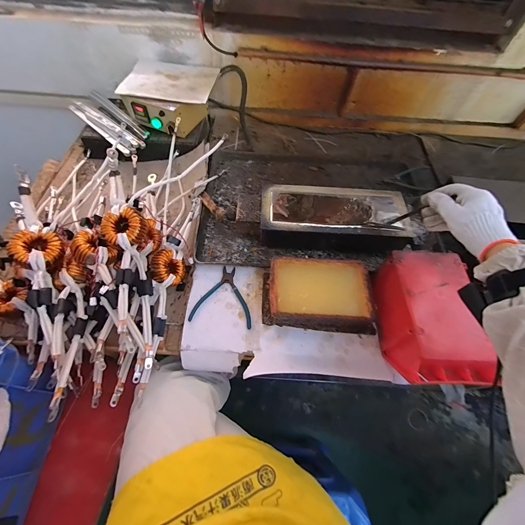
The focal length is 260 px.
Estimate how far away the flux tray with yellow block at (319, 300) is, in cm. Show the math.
Edges: (263, 292), (371, 298)
True size ≈ 22.5 cm
Size in pixels = √((371 - 263)² + (298 - 292)²) = 108 px
Depth = focal length × true size / size in pixels = 260 × 22.5 / 108 = 54.2 cm
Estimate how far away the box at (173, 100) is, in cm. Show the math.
Edges: (114, 90), (211, 90)
True size ≈ 29.0 cm
Size in pixels = 211 - 114 = 97 px
Depth = focal length × true size / size in pixels = 260 × 29.0 / 97 = 77.7 cm
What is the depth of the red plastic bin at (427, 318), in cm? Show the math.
Edges: (434, 252), (434, 384)
True size ≈ 24.1 cm
Size in pixels = 384 - 252 = 132 px
Depth = focal length × true size / size in pixels = 260 × 24.1 / 132 = 47.5 cm
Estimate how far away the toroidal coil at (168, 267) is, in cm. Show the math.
Edges: (171, 249), (171, 285)
True size ≈ 7.7 cm
Size in pixels = 285 - 249 = 36 px
Depth = focal length × true size / size in pixels = 260 × 7.7 / 36 = 55.6 cm
